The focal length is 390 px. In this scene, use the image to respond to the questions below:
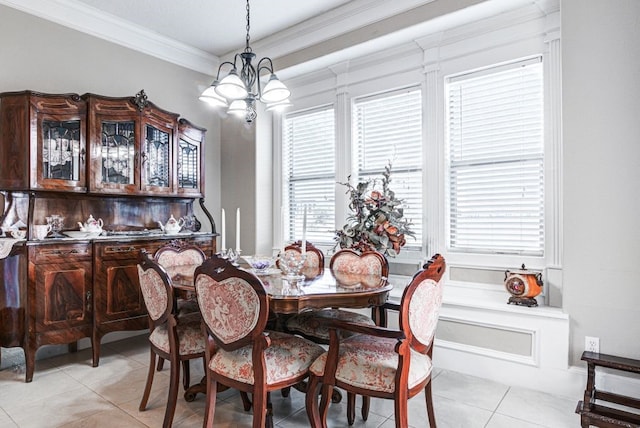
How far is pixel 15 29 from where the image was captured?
3279 millimetres

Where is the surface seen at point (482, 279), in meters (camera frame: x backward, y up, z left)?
(-3.29, -0.56, -1.38)

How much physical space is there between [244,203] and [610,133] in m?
3.65

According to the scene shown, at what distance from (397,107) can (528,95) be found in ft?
3.82

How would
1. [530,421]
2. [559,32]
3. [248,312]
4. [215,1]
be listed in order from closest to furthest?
[248,312]
[530,421]
[559,32]
[215,1]

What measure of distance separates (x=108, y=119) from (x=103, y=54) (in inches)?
34.3

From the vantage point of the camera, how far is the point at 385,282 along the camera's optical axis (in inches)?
93.6

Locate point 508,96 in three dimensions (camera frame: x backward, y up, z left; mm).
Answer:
(-3215, 973, -1561)

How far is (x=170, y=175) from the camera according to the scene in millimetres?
3957

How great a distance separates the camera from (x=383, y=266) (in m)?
2.88

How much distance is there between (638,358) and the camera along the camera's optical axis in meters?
2.43

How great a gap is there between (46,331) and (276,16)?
134 inches

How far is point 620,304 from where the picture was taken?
8.14ft

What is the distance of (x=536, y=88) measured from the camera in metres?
3.08

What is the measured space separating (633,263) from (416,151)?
74.4 inches

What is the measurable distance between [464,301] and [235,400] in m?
1.85

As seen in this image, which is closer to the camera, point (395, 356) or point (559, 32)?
point (395, 356)

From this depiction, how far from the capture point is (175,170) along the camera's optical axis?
157 inches

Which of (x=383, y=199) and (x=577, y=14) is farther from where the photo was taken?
(x=383, y=199)

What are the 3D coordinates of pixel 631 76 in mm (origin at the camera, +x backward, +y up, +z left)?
(-2455, 869, -1970)

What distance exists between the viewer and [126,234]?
3564 millimetres

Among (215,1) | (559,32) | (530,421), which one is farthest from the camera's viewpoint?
(215,1)
